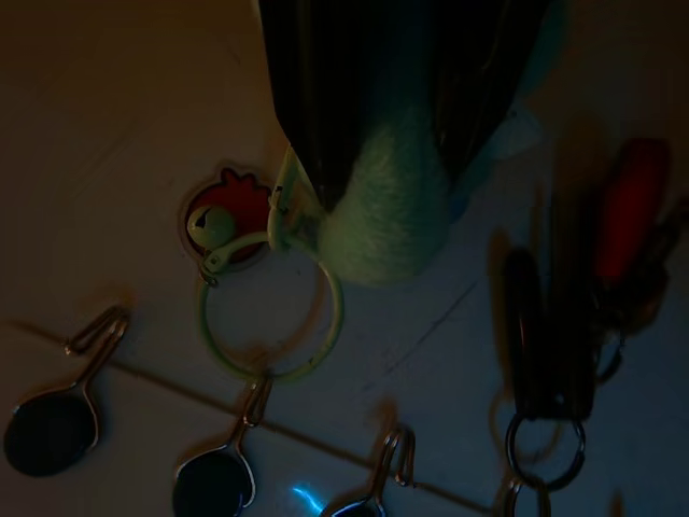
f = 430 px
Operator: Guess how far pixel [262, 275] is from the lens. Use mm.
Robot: That's 134 millimeters.
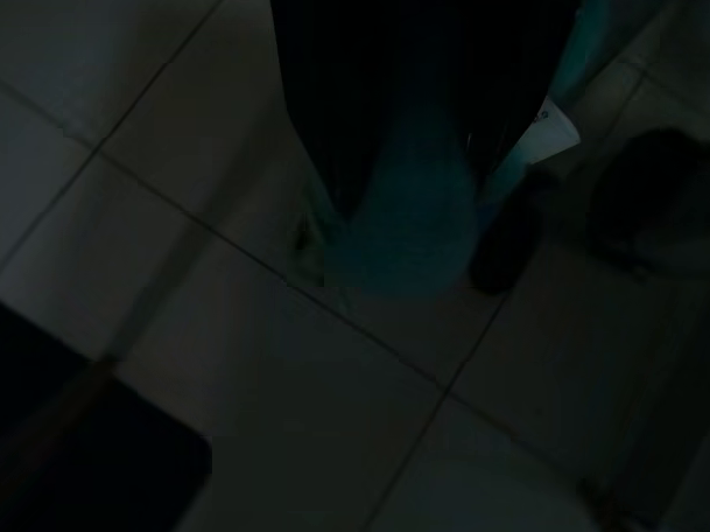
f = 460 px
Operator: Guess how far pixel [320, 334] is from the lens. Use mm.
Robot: That's 660 millimeters.
